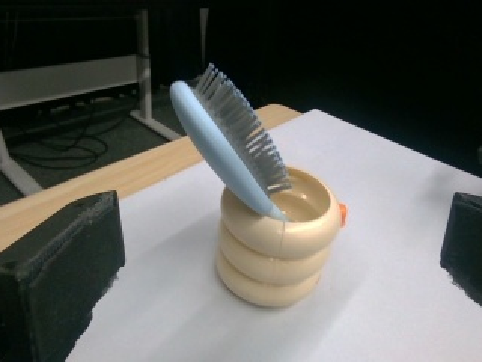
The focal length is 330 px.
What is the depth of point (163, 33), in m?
2.126
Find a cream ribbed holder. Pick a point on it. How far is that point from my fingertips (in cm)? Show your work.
Where the fingertips would meet: at (280, 202), depth: about 11.4 cm
Cream ribbed holder: at (273, 251), depth: about 24.9 cm
Forward = object depth - fingertip depth = 24.9 - 11.4 = 13.5 cm
Right of the fingertips: about 0.6 cm
Down from the fingertips: about 4.6 cm
Total distance = sqrt(forward^2 + right^2 + down^2) = sqrt(13.5^2 + 0.6^2 + 4.6^2) = 14.3 cm
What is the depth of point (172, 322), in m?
0.271
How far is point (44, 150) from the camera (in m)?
1.558
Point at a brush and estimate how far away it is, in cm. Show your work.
Location: (220, 122)
Opposite edges: (210, 164), (264, 129)
Apparent size = sqrt((264 - 210)^2 + (164 - 129)^2) = 64 px
Actual size: about 3.8 cm
Distance from the camera = focal length * actual size / apparent size = 330 * 3.8 / 64 = 19.6 cm
